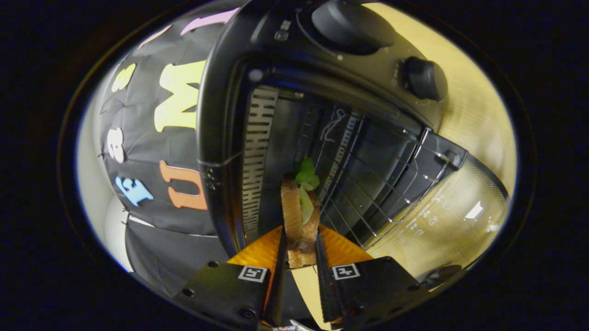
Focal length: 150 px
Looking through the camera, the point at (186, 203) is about 22.7 in away.
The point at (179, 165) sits 19.7 in from the camera.
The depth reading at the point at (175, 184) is 20.8 in.
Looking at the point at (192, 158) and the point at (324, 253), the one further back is the point at (192, 158).
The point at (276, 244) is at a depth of 3.9 in.
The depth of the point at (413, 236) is 4.7 in.
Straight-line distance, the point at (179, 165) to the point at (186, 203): 9.5 in.
